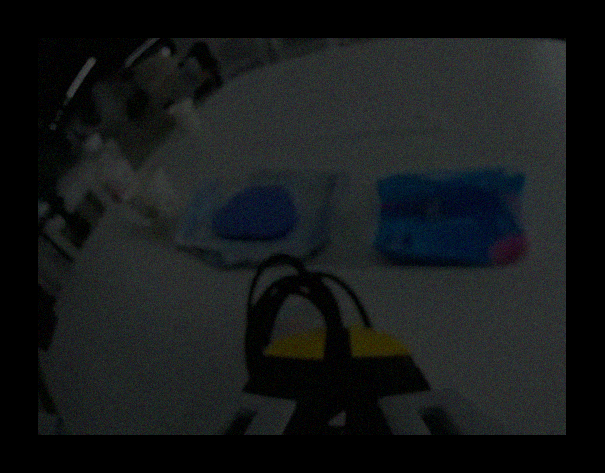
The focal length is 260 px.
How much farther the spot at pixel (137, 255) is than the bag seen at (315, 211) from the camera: 10 cm.
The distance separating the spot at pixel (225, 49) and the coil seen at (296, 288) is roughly 298 cm.
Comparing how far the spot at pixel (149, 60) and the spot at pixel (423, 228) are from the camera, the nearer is the spot at pixel (423, 228).
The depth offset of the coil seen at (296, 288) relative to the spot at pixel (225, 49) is -206 cm.
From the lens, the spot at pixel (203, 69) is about 236 cm away.
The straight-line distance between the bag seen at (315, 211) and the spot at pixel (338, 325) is 15 cm.
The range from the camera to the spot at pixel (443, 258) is 18 cm.
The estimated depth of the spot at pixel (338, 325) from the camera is 12 cm.
